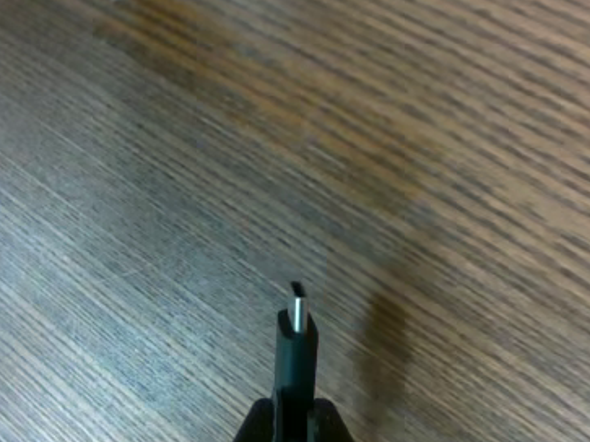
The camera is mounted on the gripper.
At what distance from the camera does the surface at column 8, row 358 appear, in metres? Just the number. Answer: 0.150
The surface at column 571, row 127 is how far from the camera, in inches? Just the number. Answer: 3.8
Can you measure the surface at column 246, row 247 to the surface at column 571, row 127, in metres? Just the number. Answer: 0.070
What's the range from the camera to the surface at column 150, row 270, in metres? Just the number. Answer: 0.131
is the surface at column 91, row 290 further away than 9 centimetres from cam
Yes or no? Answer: yes
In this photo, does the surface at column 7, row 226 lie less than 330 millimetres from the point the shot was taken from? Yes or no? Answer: yes
